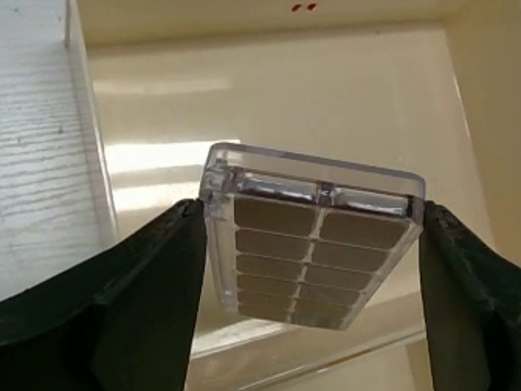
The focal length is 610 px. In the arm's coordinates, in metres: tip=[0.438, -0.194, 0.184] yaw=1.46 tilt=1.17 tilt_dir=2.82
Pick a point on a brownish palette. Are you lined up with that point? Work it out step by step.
Brownish palette: at (312, 242)
Where the gripper would land if it went straight down: (312, 215)
Offset right in the image: about 0.001 m
Offset up in the image: about -0.007 m
Image right, in the arm's axes = (cos(yaw), sin(yaw)) = (cos(1.46), sin(1.46)) = (0.111, 0.994)
Image up, in the arm's axes = (-sin(yaw), cos(yaw)) = (-0.994, 0.111)
Move = offset right * image right + offset up * image up = 0.001 * (0.111, 0.994) + (-0.007) * (-0.994, 0.111) = (0.007, 0.000) m
New position = tip + move = (0.438, -0.194) + (0.007, 0.000) = (0.445, -0.194) m
Distance to move = sqrt(0.007^2 + 0.000^2) = 0.007 m
Lined up (within 0.02 m)? 0.007 < 0.02, so yes
